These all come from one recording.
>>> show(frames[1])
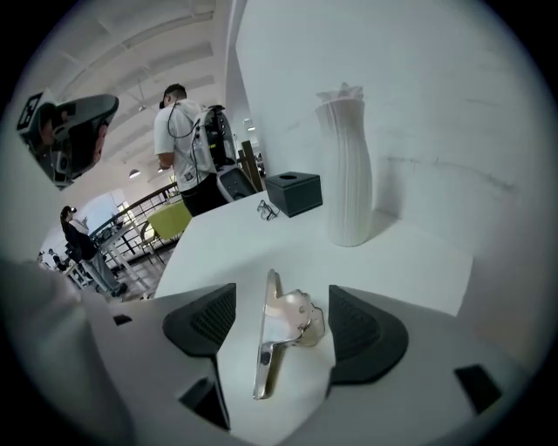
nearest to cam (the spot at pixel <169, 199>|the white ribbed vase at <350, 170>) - The white ribbed vase at <350, 170>
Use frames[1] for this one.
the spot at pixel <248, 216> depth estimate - 18.3 inches
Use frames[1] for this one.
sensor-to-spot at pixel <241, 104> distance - 89.1 inches
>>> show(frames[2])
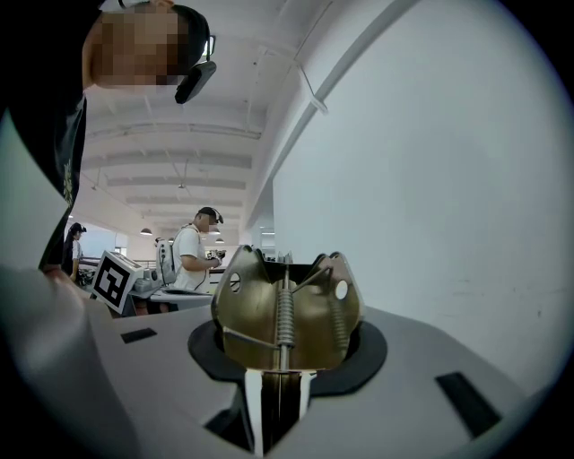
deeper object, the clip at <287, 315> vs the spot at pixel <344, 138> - The spot at pixel <344, 138>
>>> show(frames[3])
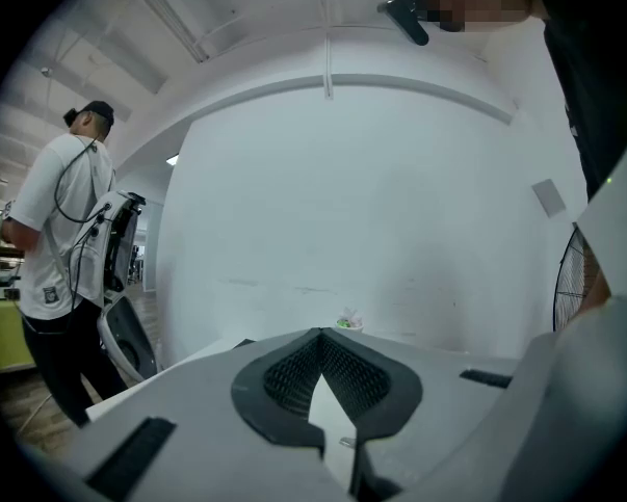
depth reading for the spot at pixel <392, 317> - 20.5 inches
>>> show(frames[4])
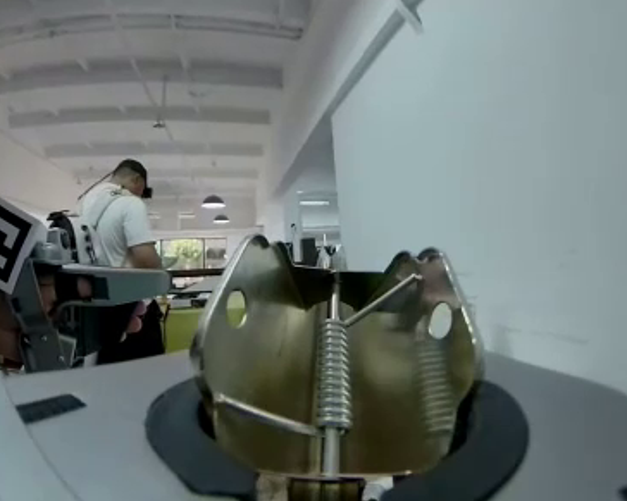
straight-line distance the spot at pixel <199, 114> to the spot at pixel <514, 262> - 213.0 inches
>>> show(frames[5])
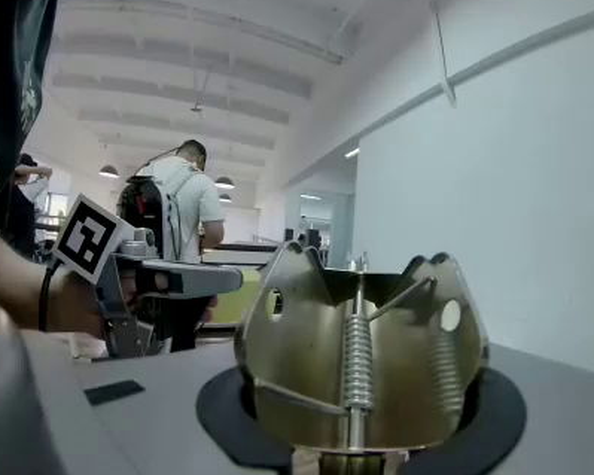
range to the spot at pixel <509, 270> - 26.3 inches
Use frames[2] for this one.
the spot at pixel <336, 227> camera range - 24.0 inches
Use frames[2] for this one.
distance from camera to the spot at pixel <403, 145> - 12.2 inches
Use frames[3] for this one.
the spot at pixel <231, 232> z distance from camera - 26.4 inches
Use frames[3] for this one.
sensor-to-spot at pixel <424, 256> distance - 20.2 inches
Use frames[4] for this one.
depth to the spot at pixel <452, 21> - 23.8 inches
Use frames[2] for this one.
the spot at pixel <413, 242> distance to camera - 11.8 inches
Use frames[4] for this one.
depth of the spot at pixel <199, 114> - 173.5 inches
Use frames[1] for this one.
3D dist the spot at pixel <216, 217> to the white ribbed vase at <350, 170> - 20.7 inches
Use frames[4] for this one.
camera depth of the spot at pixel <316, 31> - 72.8 inches
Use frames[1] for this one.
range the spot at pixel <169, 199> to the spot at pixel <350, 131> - 88.4 inches
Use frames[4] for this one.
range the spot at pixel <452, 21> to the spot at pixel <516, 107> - 17.3 inches
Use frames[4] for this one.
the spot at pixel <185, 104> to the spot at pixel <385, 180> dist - 181.1 inches
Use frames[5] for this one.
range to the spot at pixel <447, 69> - 35.1 inches
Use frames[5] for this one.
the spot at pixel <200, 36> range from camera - 99.6 inches
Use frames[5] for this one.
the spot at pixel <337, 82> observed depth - 97.6 inches
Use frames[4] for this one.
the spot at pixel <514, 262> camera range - 23.2 inches
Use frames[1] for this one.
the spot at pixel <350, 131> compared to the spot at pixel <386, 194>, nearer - The spot at pixel <350, 131>
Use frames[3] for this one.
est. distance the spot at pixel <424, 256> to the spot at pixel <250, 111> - 46.8 inches
